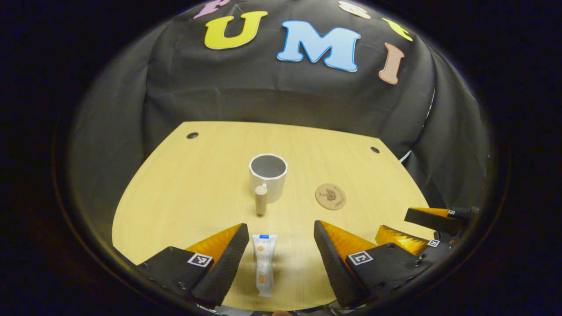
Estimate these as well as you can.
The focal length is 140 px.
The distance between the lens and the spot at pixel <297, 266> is 21 centimetres.
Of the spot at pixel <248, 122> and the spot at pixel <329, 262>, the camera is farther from the spot at pixel <248, 122>.
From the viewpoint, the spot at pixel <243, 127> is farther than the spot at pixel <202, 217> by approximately 37 centimetres.
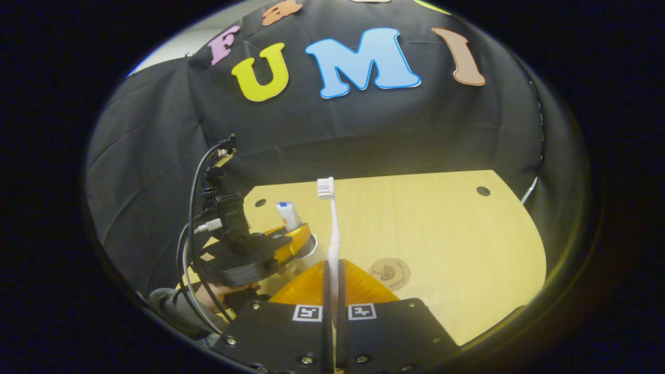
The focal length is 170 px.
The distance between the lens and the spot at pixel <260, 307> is 6 centimetres.
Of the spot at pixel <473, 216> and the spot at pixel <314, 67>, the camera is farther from the spot at pixel <314, 67>.
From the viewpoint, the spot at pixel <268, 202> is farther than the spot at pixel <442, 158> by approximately 13 centimetres.
